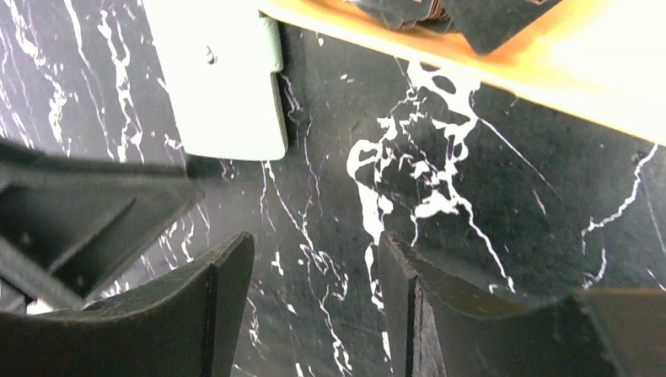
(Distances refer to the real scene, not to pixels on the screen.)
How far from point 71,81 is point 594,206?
1.146 ft

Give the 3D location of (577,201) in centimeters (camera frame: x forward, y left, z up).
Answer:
(12.5, -8.5, -0.5)

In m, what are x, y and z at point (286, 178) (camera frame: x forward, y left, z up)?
(0.198, 0.025, 0.005)

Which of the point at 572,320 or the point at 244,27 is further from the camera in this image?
the point at 244,27

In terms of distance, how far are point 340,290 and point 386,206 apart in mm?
66

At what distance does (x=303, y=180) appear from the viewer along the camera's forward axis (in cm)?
19.1

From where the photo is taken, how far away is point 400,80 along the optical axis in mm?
144

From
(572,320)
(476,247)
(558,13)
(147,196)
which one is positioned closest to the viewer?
(572,320)

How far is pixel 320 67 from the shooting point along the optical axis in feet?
0.53

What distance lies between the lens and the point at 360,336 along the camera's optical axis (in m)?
0.21

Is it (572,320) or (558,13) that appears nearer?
(572,320)

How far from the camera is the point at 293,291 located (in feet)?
0.76

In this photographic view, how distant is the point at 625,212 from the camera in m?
0.12

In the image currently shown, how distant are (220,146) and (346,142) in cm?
6.9

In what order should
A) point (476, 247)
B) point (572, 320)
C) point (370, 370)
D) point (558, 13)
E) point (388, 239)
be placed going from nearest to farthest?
point (572, 320) < point (558, 13) < point (388, 239) < point (476, 247) < point (370, 370)

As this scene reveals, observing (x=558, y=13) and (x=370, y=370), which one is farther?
(x=370, y=370)

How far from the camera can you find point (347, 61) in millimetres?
153

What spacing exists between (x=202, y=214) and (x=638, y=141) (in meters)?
0.24

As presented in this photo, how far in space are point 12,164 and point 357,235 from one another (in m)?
0.16

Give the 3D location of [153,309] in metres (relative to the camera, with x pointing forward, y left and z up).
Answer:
(0.070, 0.035, -0.024)

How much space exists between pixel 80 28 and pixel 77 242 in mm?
167

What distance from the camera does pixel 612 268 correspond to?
127 mm

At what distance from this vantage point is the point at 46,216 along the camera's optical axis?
0.542ft
